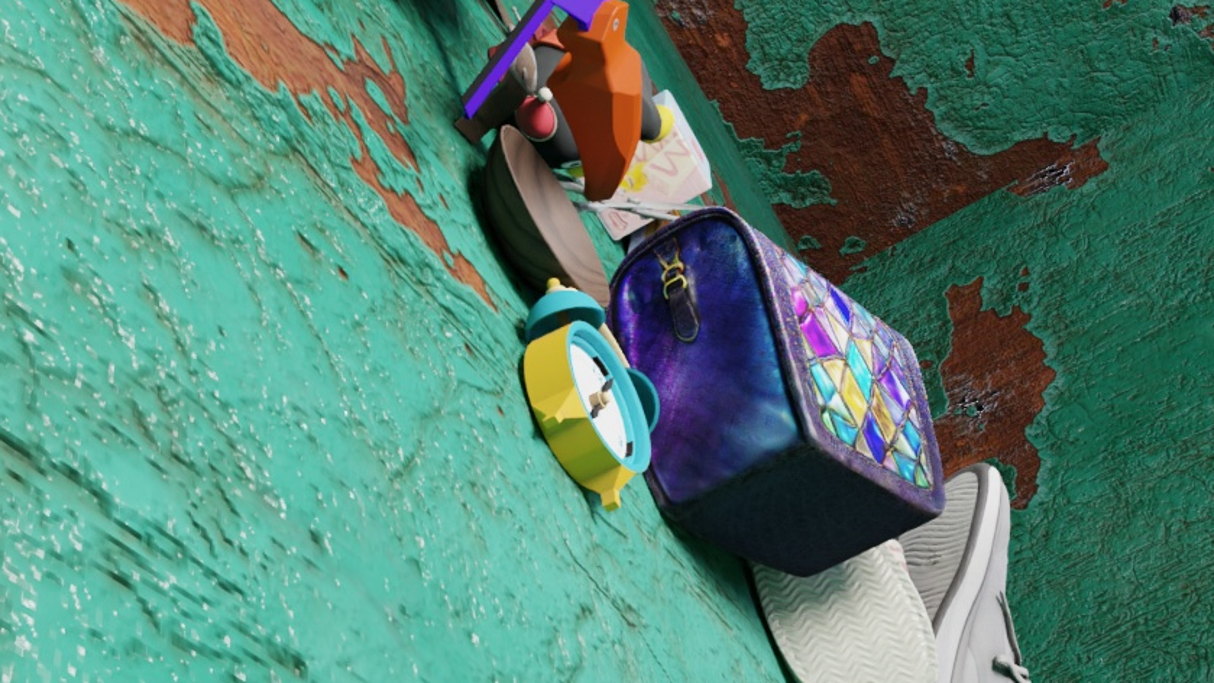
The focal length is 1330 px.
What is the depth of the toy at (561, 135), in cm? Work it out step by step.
Edge pixels: (502, 87), (672, 124)
Real size ≈ 11.9 cm
Size in the image = √((672 − 502)² + (124 − 87)²) = 174 px
Distance = focal length × real size ÷ size in the image = 1330 × 11.9 ÷ 174 = 91.0 cm
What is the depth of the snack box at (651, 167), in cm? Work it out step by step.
Edge pixels: (596, 214), (706, 156)
Real size ≈ 10.3 cm
Size in the image = √((706 − 596)² + (214 − 156)²) = 124 px
Distance = focal length × real size ÷ size in the image = 1330 × 10.3 ÷ 124 = 110.5 cm
